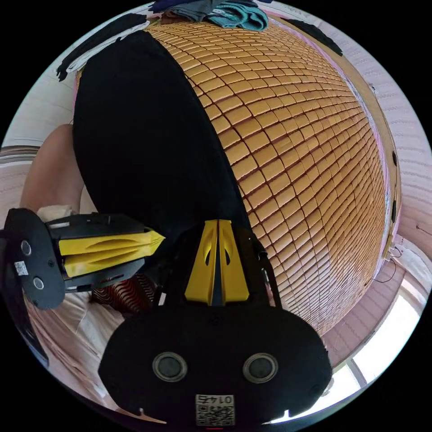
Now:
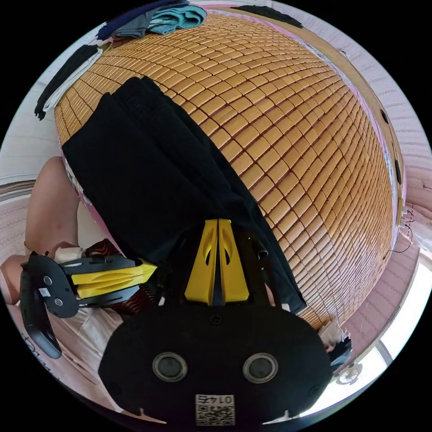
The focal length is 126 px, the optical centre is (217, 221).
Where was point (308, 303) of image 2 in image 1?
hidden
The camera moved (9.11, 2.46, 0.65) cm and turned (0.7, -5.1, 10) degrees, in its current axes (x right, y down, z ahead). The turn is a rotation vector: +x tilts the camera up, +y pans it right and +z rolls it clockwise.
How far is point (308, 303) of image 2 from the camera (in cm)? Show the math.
Same point in image 1: hidden, so can't triangulate
Depth ~ 26.8 cm
